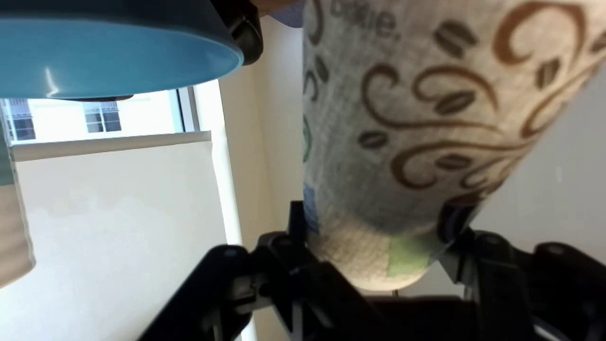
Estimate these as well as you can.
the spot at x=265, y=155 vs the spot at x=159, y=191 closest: the spot at x=159, y=191
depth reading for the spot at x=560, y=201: 87.9 centimeters
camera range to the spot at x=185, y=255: 119.1 centimeters
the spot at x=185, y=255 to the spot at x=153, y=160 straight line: 34.0 centimeters
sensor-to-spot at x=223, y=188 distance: 135.2 centimeters
